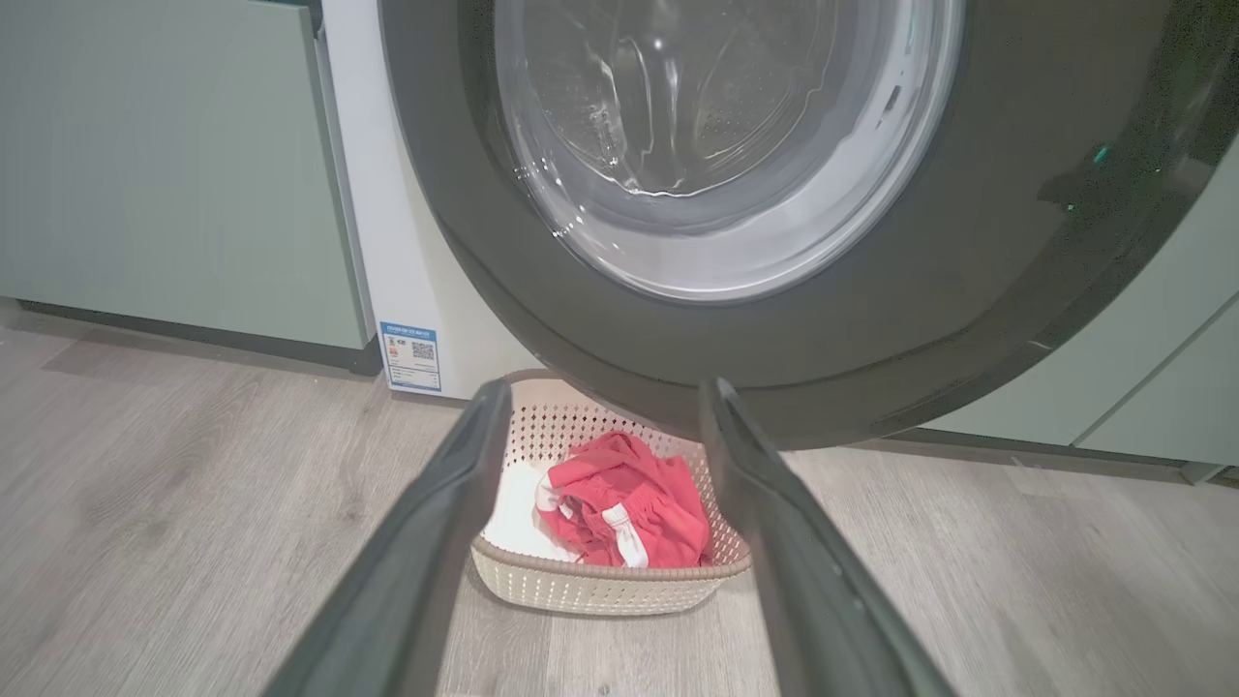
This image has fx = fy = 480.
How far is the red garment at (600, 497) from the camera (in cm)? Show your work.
Actual span ≈ 17.4 cm
Edges: (539, 494), (700, 502)
Span in pixels = √((700 − 539)² + (502 − 494)²) = 161 px
Distance from the camera = focal length × actual span / span in pixels = 480 × 17.4 / 161 = 51.9 cm
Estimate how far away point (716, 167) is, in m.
0.47
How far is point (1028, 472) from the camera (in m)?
0.81
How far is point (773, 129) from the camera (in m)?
0.44
